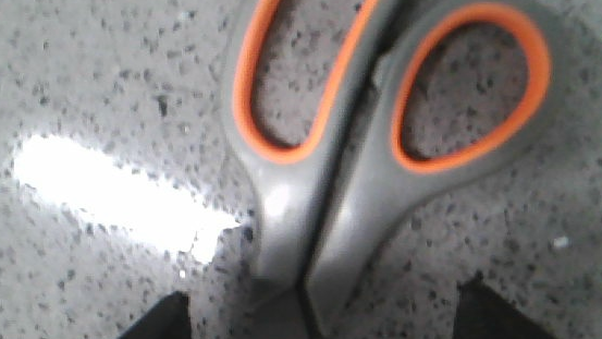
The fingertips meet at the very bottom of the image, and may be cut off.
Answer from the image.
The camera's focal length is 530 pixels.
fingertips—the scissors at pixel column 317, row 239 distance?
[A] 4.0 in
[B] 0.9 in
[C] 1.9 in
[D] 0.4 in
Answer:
[B] 0.9 in
